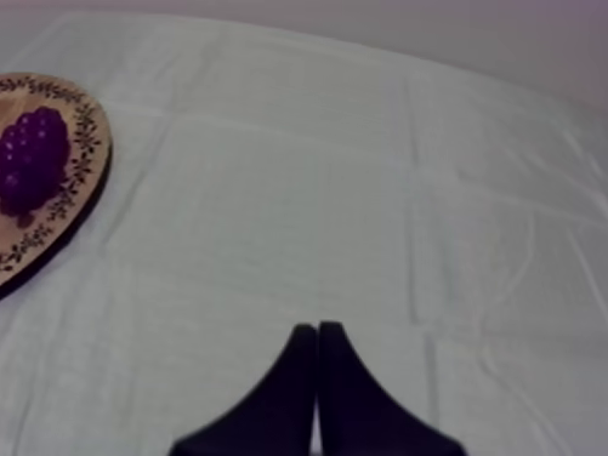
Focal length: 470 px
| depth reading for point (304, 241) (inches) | 13.7 |
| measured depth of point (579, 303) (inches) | 14.1 |
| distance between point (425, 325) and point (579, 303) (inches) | 6.3 |
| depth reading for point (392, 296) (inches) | 13.0 |
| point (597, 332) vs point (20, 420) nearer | point (20, 420) |
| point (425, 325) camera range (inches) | 12.6 |
